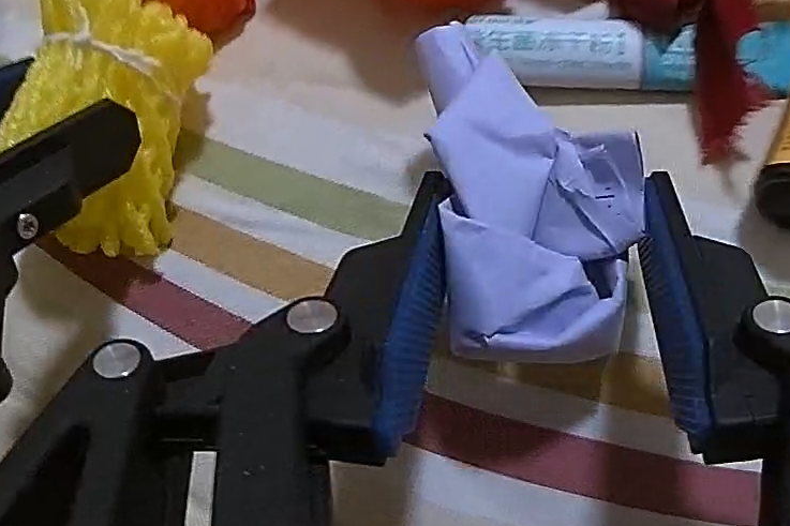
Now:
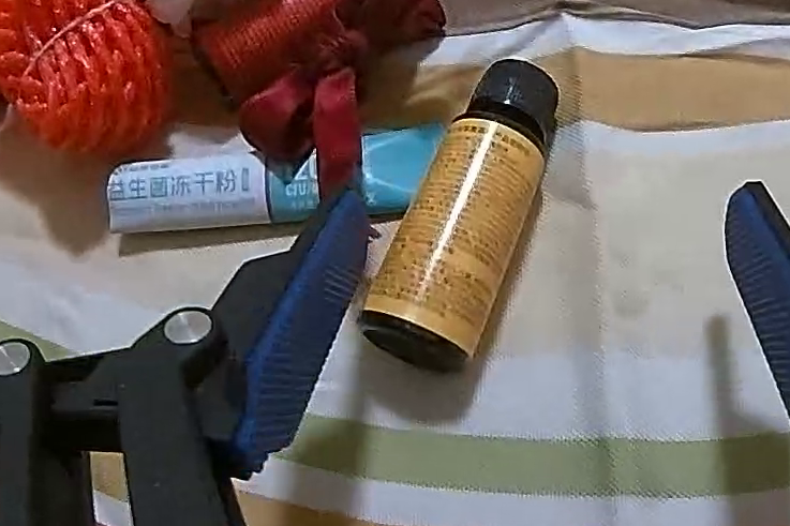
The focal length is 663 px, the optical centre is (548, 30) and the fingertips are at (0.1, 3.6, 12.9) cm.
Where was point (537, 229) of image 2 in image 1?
out of view
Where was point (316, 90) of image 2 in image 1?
out of view
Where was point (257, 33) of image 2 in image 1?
out of view
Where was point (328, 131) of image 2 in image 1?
[729, 7]
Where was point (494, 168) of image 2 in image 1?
out of view
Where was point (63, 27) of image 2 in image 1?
out of view
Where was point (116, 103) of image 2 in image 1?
out of view
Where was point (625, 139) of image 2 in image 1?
out of view
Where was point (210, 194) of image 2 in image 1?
[583, 54]
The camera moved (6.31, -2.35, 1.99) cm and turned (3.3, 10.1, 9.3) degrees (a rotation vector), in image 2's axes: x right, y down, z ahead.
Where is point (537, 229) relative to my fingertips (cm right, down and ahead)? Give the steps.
In image 1: out of view, so can't triangulate
Depth ≈ 14.3 cm
Right of the camera = (x - centre x) * depth / focal length = (537 - 548) * 14.3 / 663 = -0.2 cm
Down from the camera = (y - centre y) * depth / focal length = (229 - 30) * 14.3 / 663 = 4.3 cm
Offset = (right, down, depth) - fingertips = (-0.2, 4.3, 14.3) - (0.1, 3.6, 12.9) = (-0.3, 0.7, 1.4) cm
Would closing now pinch that exact spot? maybe
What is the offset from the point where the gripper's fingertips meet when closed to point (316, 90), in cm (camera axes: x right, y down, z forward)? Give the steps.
In image 1: out of view, so can't triangulate
Depth ≈ 14.8 cm
Right of the camera ≈ -5.4 cm
Down from the camera ≈ 1.4 cm
Offset = (right, down, depth) - fingertips = (-5.4, 1.4, 14.8) - (0.1, 3.6, 12.9) = (-5.5, -2.2, 1.9) cm
Would closing now pinch that exact spot? no
